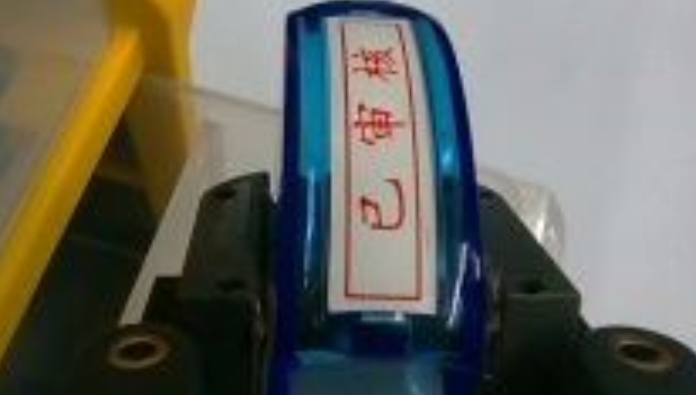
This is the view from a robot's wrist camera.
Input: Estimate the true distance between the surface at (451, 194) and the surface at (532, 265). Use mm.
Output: 16 millimetres.
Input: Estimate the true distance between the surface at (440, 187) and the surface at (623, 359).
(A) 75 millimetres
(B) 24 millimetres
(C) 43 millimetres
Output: (B)
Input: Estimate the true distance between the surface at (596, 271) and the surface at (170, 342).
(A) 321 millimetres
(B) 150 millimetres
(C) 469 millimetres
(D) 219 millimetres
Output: (D)
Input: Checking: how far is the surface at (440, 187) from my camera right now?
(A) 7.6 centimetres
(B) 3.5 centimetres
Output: (A)
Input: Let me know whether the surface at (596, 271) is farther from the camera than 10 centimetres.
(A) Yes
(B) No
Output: (A)
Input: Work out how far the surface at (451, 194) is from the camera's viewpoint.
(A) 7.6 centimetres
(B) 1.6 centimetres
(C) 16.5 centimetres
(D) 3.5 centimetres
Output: (A)
